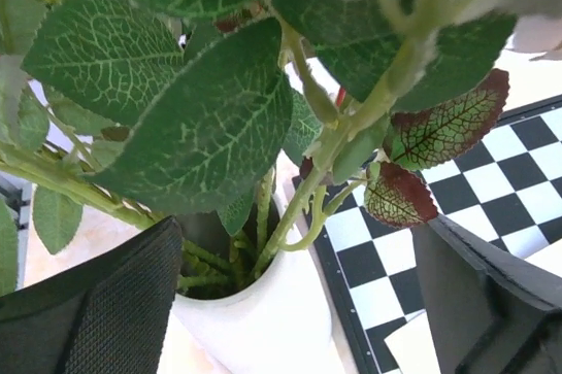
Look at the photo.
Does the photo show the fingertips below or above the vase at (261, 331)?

Above.

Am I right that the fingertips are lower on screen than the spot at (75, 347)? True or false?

False.

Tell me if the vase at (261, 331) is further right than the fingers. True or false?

False.

